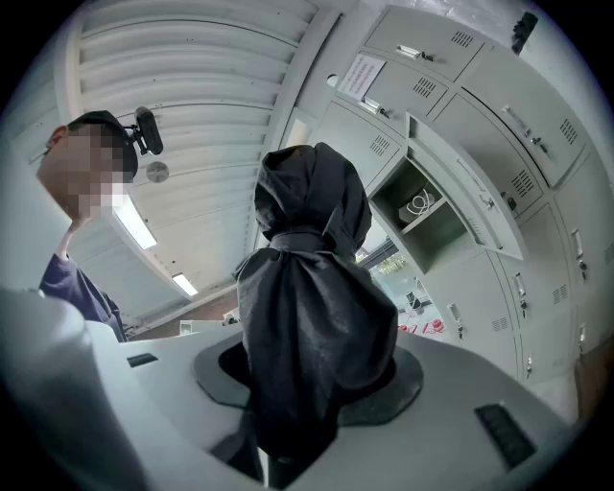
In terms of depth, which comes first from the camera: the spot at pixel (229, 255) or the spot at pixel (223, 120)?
When the spot at pixel (229, 255) and the spot at pixel (223, 120) are compared by distance to the camera, the closer is the spot at pixel (223, 120).
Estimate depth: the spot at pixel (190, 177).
The distance between the camera and the spot at pixel (190, 177) comes out to 130 centimetres.
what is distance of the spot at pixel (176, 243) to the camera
Along the camera's viewing axis, the spot at pixel (176, 243) is 181 centimetres out.
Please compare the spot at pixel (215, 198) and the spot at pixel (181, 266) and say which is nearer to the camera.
Out of the spot at pixel (215, 198) and the spot at pixel (181, 266), closest to the camera is the spot at pixel (215, 198).
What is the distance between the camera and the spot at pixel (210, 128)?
From the viewpoint of this photo, the spot at pixel (210, 128) is 102 centimetres away.
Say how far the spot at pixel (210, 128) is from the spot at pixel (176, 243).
The direct distance between the spot at pixel (210, 128) and the spot at pixel (176, 243) works out to 177 centimetres.
